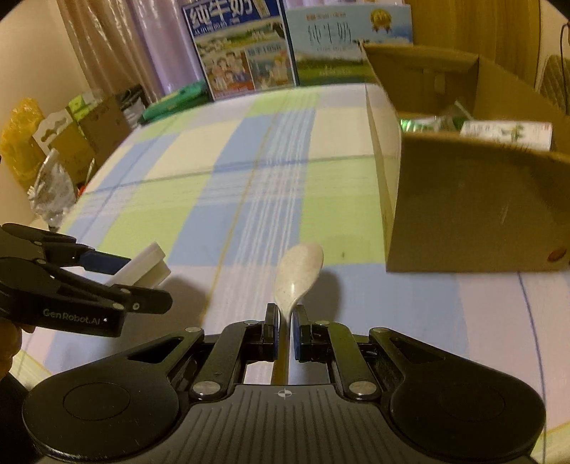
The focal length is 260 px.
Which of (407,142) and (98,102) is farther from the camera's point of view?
(98,102)

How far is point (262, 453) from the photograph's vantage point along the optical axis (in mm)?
38

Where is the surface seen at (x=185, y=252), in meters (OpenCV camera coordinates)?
(-0.108, 0.006, 0.282)

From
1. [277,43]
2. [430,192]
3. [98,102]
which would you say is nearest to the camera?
[430,192]

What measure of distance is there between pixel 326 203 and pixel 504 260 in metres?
0.193

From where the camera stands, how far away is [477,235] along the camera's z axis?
0.160m

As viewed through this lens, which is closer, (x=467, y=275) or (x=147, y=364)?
(x=147, y=364)

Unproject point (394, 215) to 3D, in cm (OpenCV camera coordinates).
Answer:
(7.4, -2.1, 16.7)

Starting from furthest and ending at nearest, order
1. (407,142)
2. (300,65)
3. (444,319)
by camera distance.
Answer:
(300,65) → (444,319) → (407,142)

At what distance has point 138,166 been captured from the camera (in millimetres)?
456

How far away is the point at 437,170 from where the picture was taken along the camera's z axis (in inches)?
5.14

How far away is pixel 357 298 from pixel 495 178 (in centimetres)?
13.9

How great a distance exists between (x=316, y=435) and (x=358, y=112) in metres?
0.479

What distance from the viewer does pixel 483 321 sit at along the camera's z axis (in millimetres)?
166

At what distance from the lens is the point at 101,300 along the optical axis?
4.75 inches

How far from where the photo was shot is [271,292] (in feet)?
0.749

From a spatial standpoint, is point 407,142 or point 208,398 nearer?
point 208,398

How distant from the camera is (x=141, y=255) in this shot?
0.180 m

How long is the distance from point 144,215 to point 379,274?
1.038 feet

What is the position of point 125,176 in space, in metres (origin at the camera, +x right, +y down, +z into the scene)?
(-0.308, -0.138, 0.444)

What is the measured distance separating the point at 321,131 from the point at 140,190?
0.313 m

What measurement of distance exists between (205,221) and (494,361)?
327mm

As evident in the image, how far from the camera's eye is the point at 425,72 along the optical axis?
318 millimetres
